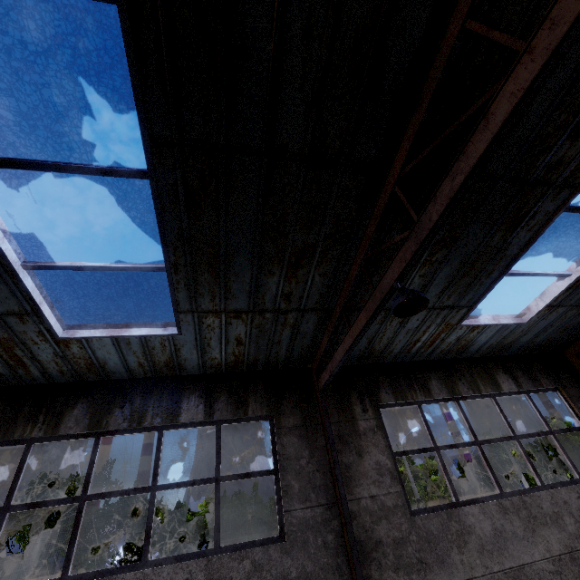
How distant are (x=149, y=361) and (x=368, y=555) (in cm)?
532

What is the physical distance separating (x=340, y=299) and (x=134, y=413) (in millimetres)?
4639

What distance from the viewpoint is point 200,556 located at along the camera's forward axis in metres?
4.69

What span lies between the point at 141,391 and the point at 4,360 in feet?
7.71

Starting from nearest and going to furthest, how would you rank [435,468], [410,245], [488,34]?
[488,34], [410,245], [435,468]

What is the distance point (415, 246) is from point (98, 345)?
5493 millimetres

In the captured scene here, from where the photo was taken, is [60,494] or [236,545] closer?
[236,545]

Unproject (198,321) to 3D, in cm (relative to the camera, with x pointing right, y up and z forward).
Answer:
(-166, -56, 522)

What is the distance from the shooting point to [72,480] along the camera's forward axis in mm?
22016

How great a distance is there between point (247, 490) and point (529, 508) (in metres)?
89.7

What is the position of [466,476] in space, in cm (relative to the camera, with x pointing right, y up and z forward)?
(2070, -2187, 3406)

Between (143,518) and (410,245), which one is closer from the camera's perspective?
(410,245)

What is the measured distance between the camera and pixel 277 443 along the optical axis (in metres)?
5.88

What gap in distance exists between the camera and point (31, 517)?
17094 millimetres

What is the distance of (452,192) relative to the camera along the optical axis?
2.71m

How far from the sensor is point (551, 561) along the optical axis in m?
5.43

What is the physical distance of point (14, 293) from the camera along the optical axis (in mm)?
4164

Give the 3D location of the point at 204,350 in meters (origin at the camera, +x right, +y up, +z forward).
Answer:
(-1.74, -1.22, 5.88)

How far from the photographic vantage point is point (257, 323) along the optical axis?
5.55m

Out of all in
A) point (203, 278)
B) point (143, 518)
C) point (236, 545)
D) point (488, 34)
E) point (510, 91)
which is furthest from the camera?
point (143, 518)

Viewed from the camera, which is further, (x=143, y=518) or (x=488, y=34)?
(x=143, y=518)

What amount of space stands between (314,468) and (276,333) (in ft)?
8.94

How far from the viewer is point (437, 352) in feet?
24.9
